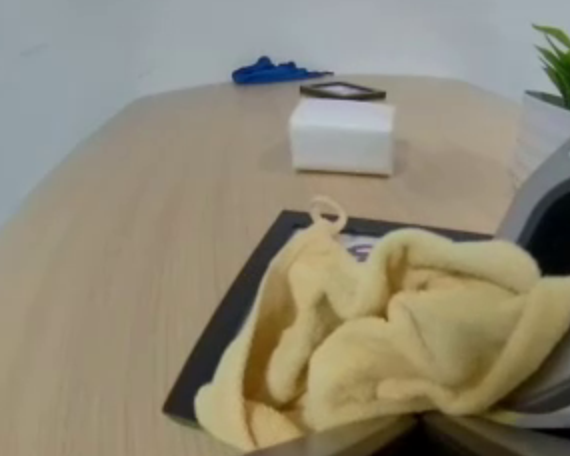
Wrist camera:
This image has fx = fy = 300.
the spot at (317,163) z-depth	30 centimeters
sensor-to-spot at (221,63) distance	86 centimeters
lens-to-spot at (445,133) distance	40 centimeters
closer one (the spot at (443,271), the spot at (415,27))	The spot at (443,271)
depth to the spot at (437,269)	8 centimeters
